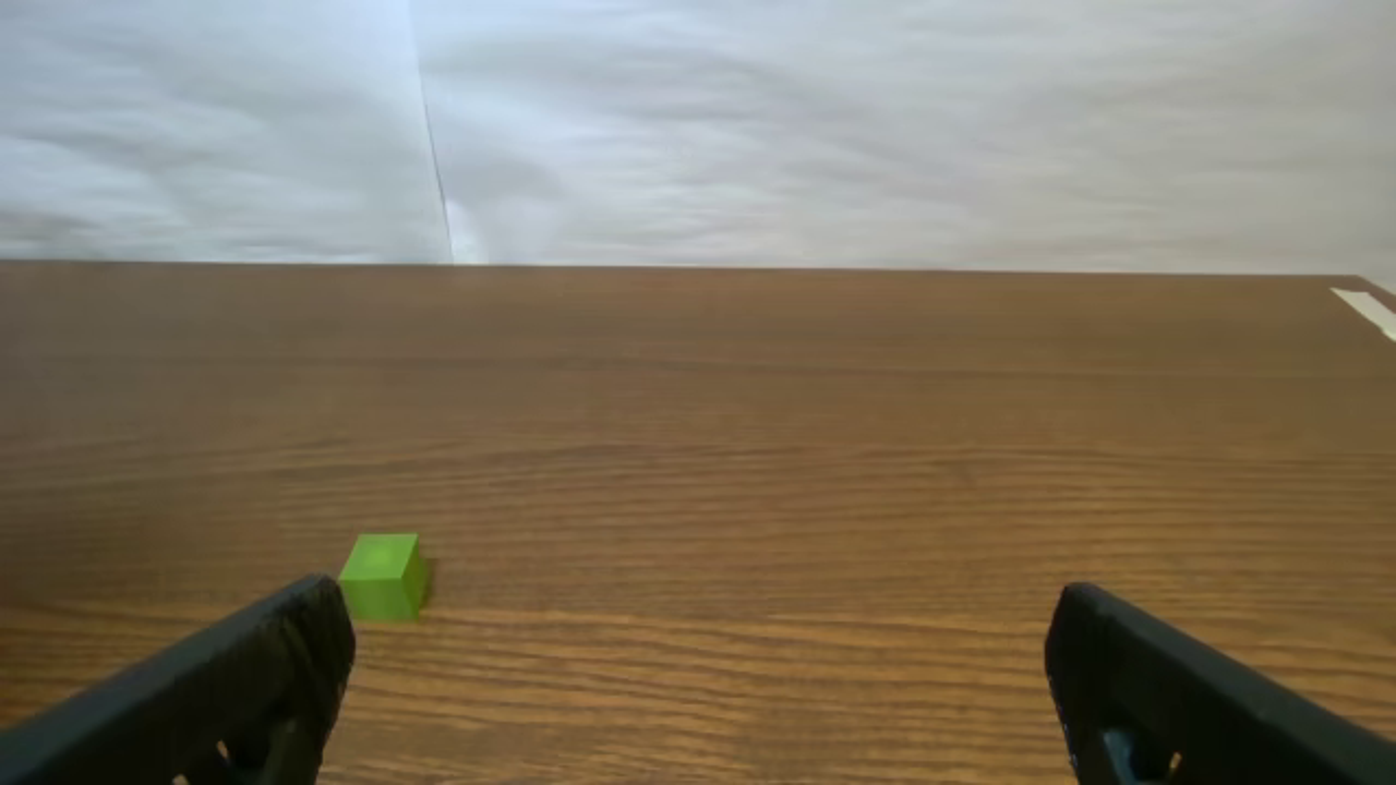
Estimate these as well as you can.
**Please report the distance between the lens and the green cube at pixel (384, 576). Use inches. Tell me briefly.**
The distance between the lens and the green cube at pixel (384, 576) is 11.5 inches.

